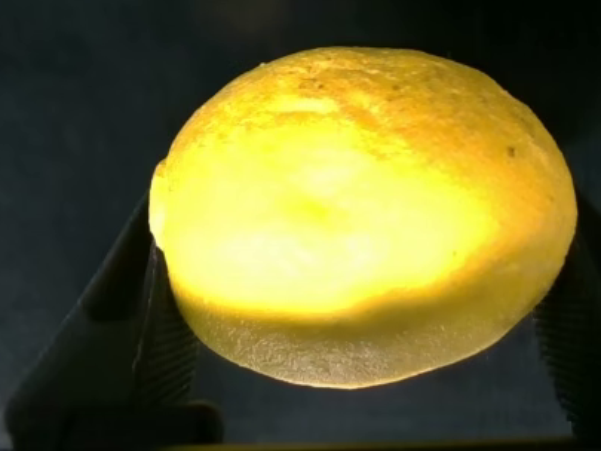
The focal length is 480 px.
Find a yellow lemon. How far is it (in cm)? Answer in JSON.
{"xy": [362, 199], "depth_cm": 6.9}
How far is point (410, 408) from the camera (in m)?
0.208
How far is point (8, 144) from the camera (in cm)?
11.3
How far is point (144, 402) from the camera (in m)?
0.071
